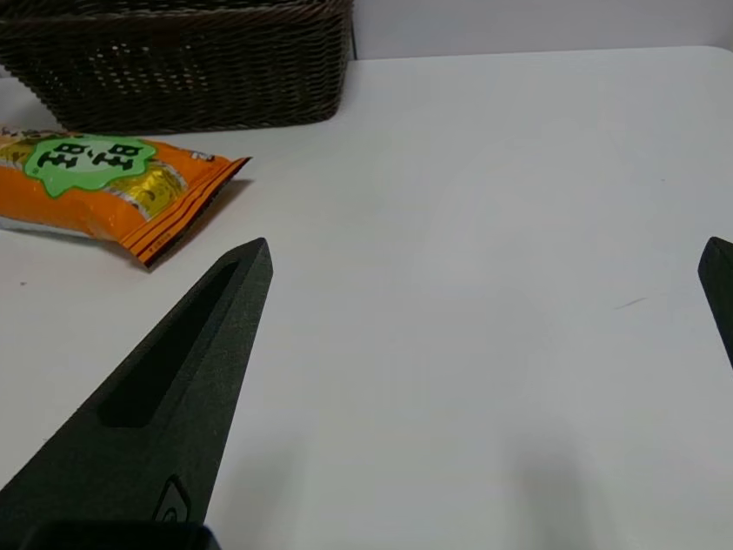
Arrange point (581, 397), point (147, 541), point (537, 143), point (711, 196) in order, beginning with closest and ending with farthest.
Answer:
point (147, 541)
point (581, 397)
point (711, 196)
point (537, 143)

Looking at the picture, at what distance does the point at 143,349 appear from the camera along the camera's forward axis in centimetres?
10.5

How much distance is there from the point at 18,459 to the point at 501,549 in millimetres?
212

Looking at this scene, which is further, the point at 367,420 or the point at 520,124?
the point at 520,124

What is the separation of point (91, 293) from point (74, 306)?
0.01 metres

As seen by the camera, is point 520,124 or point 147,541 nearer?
point 147,541

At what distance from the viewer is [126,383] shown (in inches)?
3.87

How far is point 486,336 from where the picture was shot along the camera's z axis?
0.935 ft

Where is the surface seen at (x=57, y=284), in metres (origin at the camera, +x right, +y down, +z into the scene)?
(-0.185, 0.006, 0.366)

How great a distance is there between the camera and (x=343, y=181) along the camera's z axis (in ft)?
1.41

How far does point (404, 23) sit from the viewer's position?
2.020ft

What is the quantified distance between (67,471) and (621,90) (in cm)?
55.2

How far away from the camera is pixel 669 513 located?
7.81 inches

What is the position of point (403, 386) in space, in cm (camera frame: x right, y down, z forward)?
(1.8, 5.3, 26.7)

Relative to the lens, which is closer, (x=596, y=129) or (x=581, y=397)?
(x=581, y=397)

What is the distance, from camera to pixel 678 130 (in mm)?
438

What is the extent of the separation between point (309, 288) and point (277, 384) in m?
0.07

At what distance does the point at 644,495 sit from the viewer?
0.20m

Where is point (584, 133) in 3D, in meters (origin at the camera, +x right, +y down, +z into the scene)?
(0.180, -0.117, 0.450)

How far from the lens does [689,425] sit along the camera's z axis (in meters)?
0.23

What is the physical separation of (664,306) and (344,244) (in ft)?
0.63

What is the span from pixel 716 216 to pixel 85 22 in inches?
18.61

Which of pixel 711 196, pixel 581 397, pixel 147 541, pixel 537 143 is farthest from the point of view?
pixel 537 143
